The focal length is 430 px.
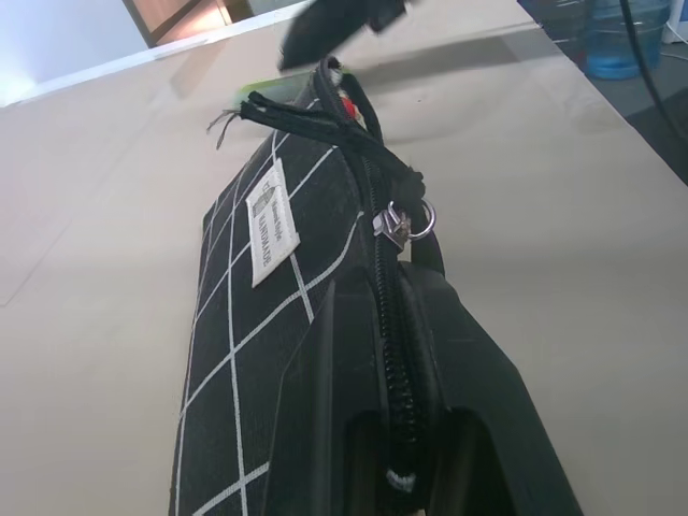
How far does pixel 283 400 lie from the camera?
0.066 meters

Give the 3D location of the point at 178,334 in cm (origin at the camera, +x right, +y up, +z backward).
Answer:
(-8.4, -3.8, -21.4)

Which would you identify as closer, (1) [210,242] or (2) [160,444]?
(2) [160,444]

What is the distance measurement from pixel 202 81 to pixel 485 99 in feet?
1.218

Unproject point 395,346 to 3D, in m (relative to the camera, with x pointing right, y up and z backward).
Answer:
(0.008, -0.014, -0.067)

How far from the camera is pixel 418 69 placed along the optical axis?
13.82 inches

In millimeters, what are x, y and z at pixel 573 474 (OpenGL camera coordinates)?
(67, -63, -122)

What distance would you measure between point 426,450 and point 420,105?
285 mm

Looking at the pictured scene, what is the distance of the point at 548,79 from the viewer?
11.12 inches

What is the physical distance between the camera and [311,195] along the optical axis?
0.154 meters

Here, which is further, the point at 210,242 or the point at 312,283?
the point at 210,242

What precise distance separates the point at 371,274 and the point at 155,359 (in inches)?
6.32

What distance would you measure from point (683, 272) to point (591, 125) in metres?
0.113

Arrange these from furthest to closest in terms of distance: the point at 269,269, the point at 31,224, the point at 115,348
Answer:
the point at 31,224 → the point at 115,348 → the point at 269,269

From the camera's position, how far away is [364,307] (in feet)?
0.239

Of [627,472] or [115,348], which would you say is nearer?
[627,472]

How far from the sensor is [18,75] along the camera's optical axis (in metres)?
0.732

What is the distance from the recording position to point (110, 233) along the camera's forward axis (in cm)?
31.6

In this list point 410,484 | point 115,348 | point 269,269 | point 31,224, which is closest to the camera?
point 410,484

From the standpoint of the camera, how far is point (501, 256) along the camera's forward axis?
18.5cm

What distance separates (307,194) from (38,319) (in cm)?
21.9

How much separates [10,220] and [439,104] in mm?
407

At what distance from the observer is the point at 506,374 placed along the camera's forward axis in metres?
0.062
